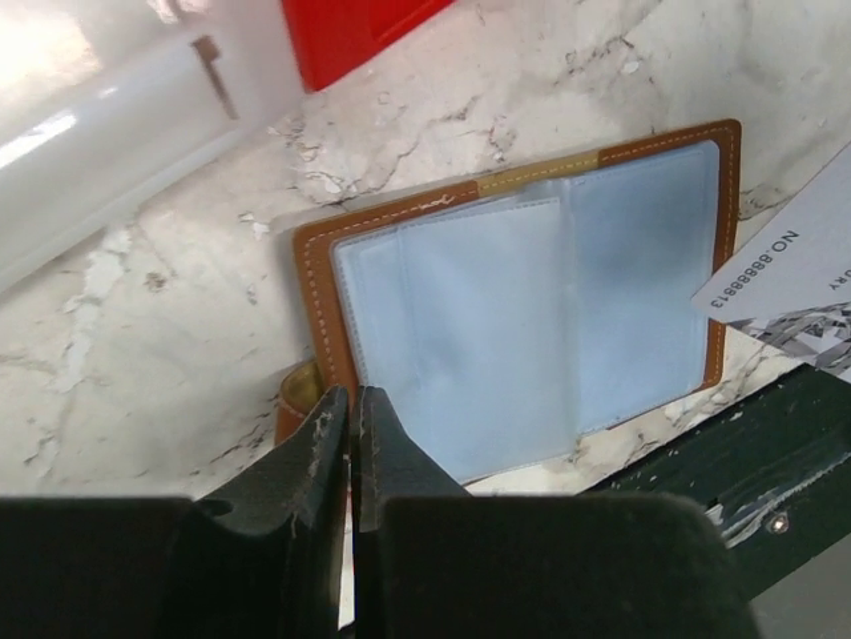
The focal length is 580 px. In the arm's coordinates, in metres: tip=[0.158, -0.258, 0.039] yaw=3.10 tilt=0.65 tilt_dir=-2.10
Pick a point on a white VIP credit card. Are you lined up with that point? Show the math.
White VIP credit card: at (815, 292)
Spot straight below the gripper: (334, 369)
Offset right in the picture ≈ 0.094 m
Offset up in the picture ≈ 0.032 m
Picture right, in the arm's axes = (cos(yaw), sin(yaw)) = (cos(3.10), sin(3.10)) = (-0.999, 0.042)
Picture up, in the arm's axes = (-sin(yaw), cos(yaw)) = (-0.042, -0.999)
Move = offset right × picture right + offset up × picture up = 0.094 × (-0.999, 0.042) + 0.032 × (-0.042, -0.999) = (-0.095, -0.028) m
Goal = tip + move = (0.158, -0.258) + (-0.095, -0.028) = (0.063, -0.286) m
Length of the move = √((-0.095)² + (-0.028)²) = 0.099 m
Lined up (within 0.02 m)? 0.099 ≥ 0.02, so no
